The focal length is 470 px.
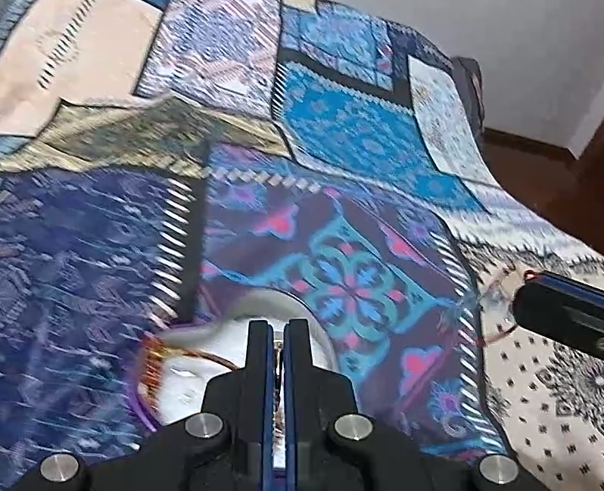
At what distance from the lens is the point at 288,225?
0.303 m

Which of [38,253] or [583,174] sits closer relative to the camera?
[38,253]

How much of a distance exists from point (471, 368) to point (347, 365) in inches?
3.80

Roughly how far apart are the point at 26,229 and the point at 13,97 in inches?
9.27

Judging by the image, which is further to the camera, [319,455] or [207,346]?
[207,346]

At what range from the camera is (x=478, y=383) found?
292mm

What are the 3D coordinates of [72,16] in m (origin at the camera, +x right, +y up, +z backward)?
(-0.282, 0.280, -0.471)

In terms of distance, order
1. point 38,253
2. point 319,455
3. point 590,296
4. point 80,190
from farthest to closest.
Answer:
point 80,190, point 38,253, point 590,296, point 319,455

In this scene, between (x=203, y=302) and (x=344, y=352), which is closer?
(x=203, y=302)

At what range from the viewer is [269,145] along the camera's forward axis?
1.277 feet

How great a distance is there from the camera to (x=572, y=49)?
5.347 ft

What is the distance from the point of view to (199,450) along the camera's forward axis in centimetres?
7.4

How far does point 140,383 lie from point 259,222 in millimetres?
139

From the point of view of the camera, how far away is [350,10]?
740 millimetres

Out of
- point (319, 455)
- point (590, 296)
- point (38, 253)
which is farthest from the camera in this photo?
point (38, 253)

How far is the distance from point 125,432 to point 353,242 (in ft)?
0.615

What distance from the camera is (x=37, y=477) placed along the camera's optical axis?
0.200 feet

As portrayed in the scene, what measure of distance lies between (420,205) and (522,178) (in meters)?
1.688

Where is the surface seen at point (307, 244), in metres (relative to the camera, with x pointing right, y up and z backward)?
(0.004, 0.001, -0.299)

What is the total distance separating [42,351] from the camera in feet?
0.645

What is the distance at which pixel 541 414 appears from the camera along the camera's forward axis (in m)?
0.286

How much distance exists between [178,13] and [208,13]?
5.0 centimetres

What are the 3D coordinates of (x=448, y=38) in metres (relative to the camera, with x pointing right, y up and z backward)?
(0.546, 0.749, -1.528)
